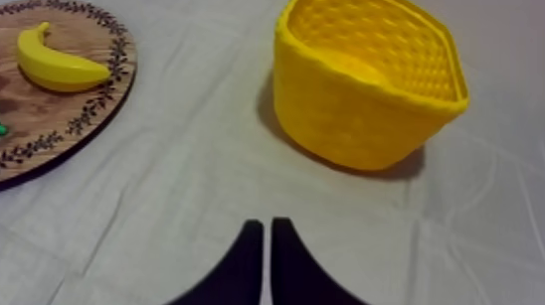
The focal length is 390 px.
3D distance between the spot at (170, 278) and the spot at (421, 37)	381 mm
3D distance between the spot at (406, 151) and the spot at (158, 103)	234 mm
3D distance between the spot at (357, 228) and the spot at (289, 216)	59 mm
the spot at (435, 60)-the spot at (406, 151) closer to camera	the spot at (406, 151)
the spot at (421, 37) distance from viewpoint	428 mm
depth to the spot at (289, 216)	310 mm
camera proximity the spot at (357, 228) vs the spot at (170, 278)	the spot at (170, 278)
